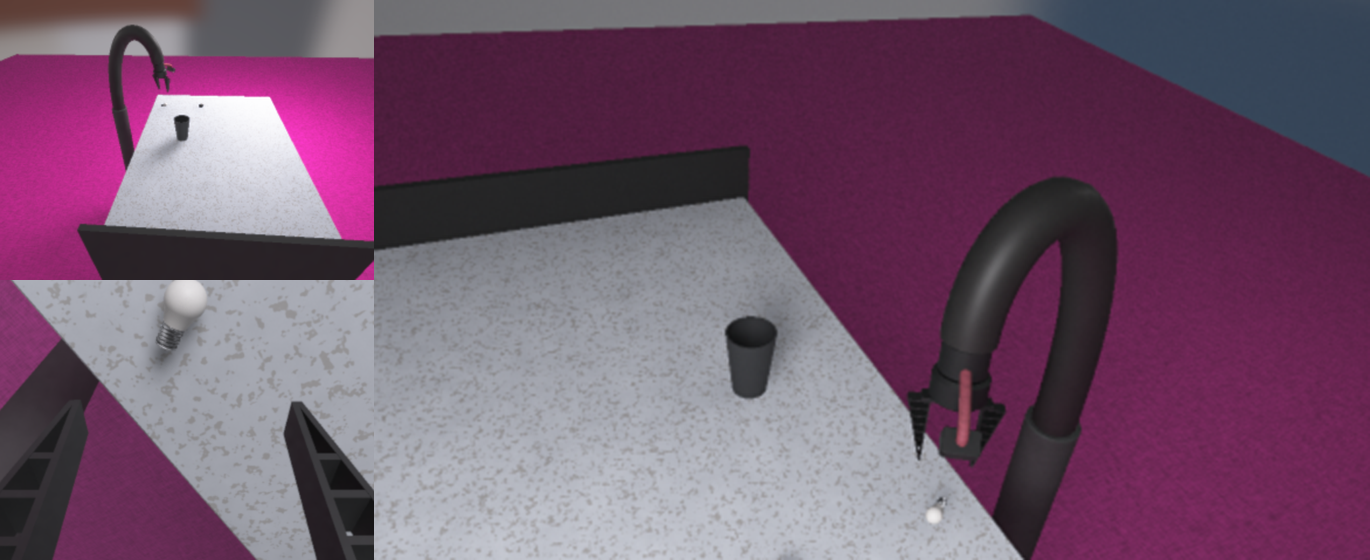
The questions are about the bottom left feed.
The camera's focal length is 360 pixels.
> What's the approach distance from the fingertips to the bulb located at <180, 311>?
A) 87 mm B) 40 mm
A
